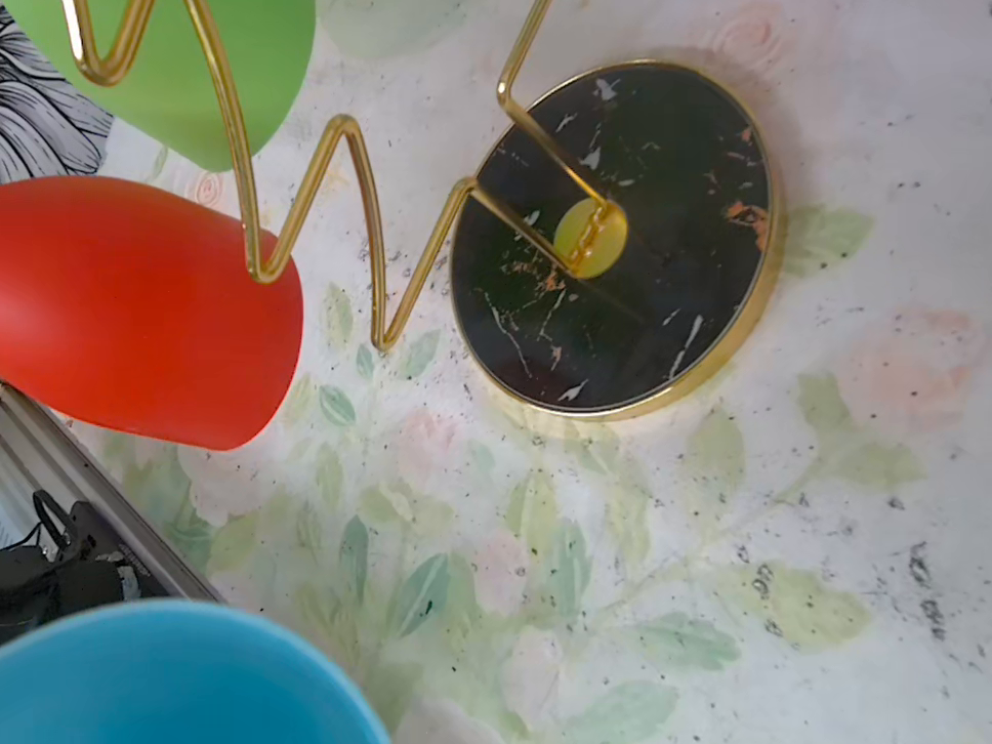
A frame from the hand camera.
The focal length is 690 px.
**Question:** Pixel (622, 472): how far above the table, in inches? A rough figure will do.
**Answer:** 0

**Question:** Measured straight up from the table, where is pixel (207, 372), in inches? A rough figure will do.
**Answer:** 7

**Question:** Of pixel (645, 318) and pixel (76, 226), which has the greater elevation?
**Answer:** pixel (76, 226)

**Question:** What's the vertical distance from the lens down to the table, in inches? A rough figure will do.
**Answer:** 12

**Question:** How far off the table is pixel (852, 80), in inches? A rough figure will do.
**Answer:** 0

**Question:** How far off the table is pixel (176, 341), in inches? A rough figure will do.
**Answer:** 8

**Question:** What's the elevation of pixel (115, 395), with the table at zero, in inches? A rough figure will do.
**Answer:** 8

